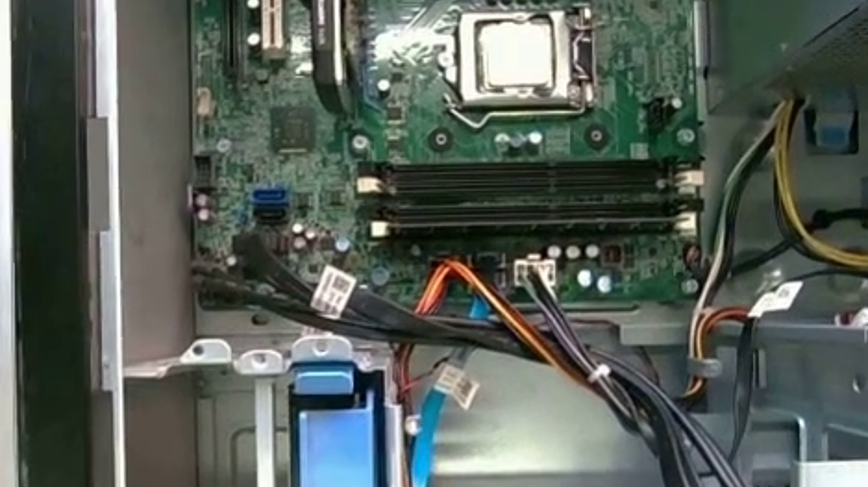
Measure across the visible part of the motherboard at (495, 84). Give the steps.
True size ≈ 24.2 cm
Endpoints: (195, 84), (694, 84)
Size in the image = 694 − 195 = 499 px
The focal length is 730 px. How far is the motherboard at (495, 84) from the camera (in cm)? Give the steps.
Distance = focal length × true size ÷ size in the image = 730 × 24.2 ÷ 499 = 35.4 cm
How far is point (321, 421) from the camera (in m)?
0.214
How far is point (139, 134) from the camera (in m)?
0.281
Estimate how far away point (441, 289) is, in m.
0.316
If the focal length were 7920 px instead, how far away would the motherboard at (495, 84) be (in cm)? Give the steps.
Distance = focal length × true size ÷ size in the image = 7920 × 24.2 ÷ 499 = 384.1 cm
